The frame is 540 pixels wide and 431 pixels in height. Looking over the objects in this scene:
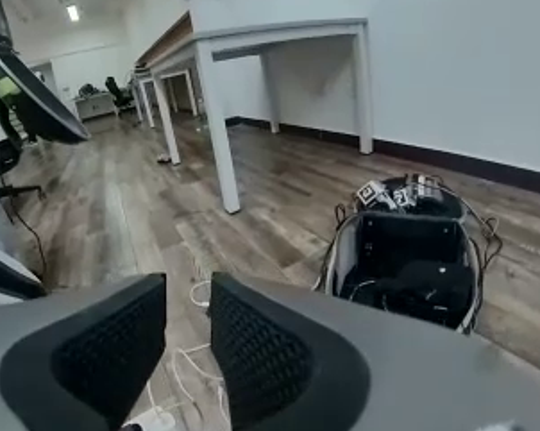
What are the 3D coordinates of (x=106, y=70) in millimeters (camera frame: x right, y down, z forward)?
(-3063, -2703, 3992)

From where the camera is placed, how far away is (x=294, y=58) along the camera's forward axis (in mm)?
1731

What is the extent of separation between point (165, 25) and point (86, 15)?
1874 millimetres

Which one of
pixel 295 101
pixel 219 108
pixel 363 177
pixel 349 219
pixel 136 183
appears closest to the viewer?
pixel 349 219

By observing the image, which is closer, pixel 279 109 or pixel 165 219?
pixel 165 219

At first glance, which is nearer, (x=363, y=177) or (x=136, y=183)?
(x=363, y=177)

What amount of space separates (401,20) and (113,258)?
165.9cm

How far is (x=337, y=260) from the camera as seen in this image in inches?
26.66

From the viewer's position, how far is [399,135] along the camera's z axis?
141.9cm

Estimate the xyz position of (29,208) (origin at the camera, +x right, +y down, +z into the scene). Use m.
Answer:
(-1.548, 0.045, 1.350)

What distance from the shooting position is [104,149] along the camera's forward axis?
2647 millimetres

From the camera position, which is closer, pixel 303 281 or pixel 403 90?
pixel 303 281

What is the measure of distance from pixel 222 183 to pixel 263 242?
1.013 ft

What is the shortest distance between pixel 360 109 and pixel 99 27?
16.957 ft

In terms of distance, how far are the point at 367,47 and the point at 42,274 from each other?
1882 millimetres

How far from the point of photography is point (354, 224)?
0.778m

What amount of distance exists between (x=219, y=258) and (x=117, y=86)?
4.904 m

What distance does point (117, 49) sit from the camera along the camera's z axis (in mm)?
3950

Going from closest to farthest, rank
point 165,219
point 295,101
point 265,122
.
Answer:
1. point 165,219
2. point 295,101
3. point 265,122

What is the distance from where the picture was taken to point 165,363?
1.933ft

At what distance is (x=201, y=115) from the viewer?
11.553 ft

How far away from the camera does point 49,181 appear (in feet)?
5.871

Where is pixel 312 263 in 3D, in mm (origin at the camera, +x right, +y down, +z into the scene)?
(129, 148, 873)
